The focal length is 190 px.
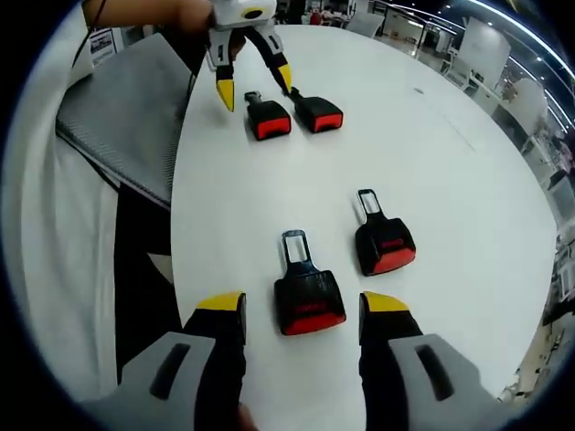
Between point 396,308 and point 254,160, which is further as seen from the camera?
point 254,160

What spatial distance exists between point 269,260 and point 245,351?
83mm

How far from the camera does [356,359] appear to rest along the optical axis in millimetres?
122

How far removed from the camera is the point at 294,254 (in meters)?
0.167

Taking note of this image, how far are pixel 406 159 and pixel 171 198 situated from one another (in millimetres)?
327

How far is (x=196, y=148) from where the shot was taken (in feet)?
0.797

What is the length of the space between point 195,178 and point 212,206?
52 millimetres

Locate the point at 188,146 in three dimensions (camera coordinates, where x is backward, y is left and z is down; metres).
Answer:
(-0.245, 0.145, -0.101)

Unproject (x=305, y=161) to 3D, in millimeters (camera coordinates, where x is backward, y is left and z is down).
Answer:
(-230, -22, -67)

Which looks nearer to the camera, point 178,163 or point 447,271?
point 447,271

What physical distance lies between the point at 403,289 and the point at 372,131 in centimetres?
24.3

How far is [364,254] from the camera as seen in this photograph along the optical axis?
0.158 meters

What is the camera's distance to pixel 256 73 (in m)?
0.398

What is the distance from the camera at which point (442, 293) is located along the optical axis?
0.146 m

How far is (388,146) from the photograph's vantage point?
0.257 metres

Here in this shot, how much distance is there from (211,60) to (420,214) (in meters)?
0.332

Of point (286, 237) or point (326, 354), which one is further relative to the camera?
point (286, 237)

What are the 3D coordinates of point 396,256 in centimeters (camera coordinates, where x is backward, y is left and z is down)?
(-14.7, -9.4, 3.6)

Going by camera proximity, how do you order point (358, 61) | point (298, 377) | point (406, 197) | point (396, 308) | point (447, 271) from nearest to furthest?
point (396, 308) < point (298, 377) < point (447, 271) < point (406, 197) < point (358, 61)

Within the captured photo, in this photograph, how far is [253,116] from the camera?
23.4cm

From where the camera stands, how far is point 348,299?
150 millimetres

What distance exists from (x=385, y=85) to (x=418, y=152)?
299 mm

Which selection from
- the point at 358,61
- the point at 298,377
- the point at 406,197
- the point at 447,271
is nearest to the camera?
the point at 298,377
